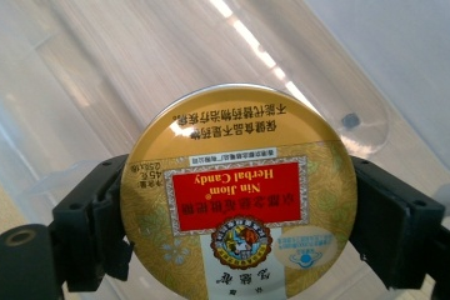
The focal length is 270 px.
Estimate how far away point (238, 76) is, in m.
0.195
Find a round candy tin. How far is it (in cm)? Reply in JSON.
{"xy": [239, 185], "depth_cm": 7.4}
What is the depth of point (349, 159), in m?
0.074
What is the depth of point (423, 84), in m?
0.191
